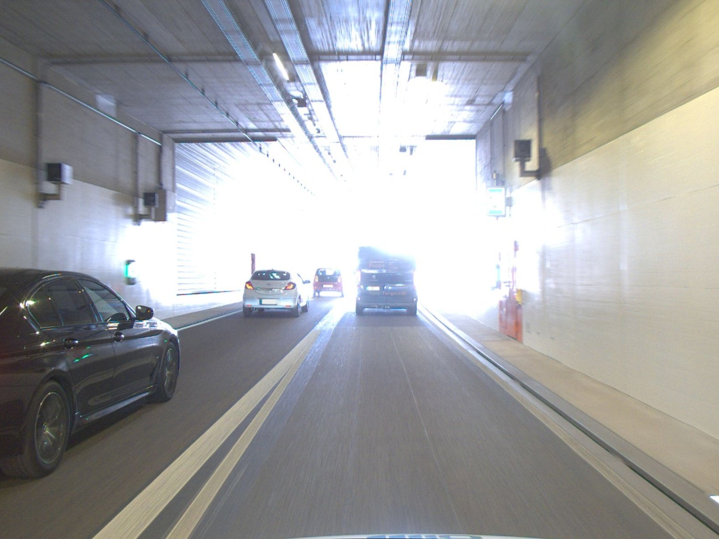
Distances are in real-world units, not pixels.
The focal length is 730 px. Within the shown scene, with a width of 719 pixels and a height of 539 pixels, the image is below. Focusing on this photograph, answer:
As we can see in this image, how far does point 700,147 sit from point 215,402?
574 centimetres

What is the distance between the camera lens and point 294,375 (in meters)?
10.3

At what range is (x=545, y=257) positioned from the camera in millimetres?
12668

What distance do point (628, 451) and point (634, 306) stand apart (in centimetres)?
282

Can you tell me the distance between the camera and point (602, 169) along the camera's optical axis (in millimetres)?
9494

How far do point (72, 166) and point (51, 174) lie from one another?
65.5 inches

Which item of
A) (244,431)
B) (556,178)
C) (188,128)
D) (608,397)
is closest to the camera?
(244,431)

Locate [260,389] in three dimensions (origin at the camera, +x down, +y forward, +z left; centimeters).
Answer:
(144, 917, 124)

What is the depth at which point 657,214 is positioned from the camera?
7.77m

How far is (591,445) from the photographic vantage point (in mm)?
6214

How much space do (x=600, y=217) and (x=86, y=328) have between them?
262 inches

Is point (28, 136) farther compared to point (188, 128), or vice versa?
point (188, 128)

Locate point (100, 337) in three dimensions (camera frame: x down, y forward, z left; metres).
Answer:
(0.57, 6.39, 2.24)

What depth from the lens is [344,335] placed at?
16.2 meters

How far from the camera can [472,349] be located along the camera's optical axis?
13474 mm

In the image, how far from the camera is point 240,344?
14410 millimetres

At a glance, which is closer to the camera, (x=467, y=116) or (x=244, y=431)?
(x=244, y=431)

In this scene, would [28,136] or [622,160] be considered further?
[28,136]

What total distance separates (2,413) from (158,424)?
2.42 m

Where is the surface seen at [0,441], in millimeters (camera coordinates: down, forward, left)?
(1046, 4720, 2289)

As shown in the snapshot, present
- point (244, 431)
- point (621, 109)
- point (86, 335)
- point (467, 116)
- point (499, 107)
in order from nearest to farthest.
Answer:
1. point (86, 335)
2. point (244, 431)
3. point (621, 109)
4. point (499, 107)
5. point (467, 116)

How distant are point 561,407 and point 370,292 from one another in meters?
14.7

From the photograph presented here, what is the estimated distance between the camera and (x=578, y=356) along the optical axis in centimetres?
1079
